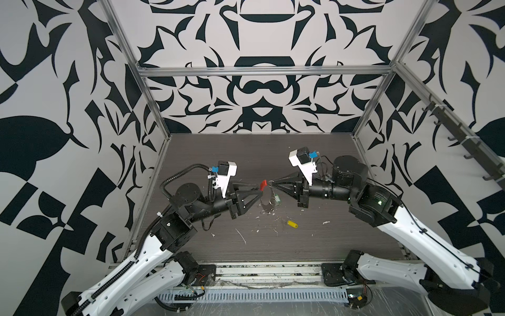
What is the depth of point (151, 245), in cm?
46.1
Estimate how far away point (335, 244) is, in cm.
82.3
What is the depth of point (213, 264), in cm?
77.0
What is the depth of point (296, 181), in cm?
50.5
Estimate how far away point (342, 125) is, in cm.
122.9
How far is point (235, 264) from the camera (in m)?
0.781
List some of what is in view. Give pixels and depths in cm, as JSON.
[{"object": "green lit circuit board", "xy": [355, 295], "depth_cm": 72.8}, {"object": "aluminium base rail", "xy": [226, 275], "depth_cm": 76.4}, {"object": "white slotted cable duct", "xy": [223, 294], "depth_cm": 71.6}]
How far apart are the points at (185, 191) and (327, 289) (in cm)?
64.1
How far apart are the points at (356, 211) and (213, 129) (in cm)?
97.4
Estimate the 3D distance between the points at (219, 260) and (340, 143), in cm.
92.7
